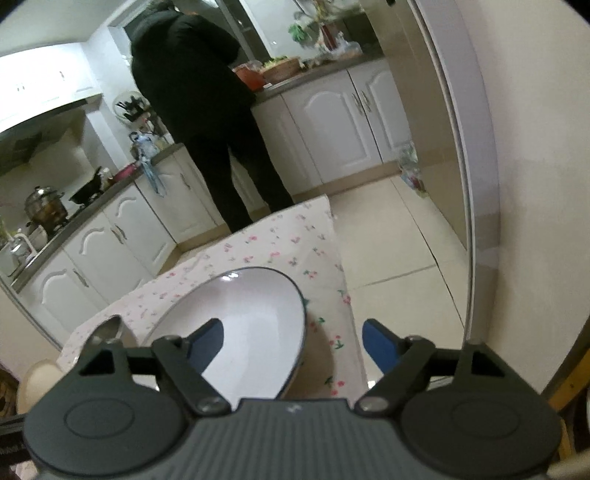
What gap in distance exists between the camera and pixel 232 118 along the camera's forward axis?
48.17 inches

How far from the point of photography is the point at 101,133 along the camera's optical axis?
5.100 ft

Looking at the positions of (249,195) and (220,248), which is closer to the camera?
(220,248)

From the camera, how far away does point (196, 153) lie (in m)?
1.32

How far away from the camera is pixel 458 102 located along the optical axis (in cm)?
22.1

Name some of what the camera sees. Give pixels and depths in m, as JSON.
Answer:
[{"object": "plate", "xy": [250, 317], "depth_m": 0.203}]

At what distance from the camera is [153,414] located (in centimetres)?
4.7

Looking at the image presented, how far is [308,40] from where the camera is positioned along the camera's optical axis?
1.65 metres

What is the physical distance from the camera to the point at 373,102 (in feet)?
4.40

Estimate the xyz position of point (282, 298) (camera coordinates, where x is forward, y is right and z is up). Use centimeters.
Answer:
(19.3, -1.0, -2.8)

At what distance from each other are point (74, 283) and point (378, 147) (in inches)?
70.86

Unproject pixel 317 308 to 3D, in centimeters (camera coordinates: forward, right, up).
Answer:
(19.9, 1.5, -3.6)

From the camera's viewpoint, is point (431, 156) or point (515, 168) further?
point (431, 156)

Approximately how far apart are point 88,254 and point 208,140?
0.88 m

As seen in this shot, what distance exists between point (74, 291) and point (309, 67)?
1.75 metres

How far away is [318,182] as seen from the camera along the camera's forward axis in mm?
1645

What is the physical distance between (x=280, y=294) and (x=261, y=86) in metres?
1.70

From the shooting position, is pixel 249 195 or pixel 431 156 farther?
pixel 249 195
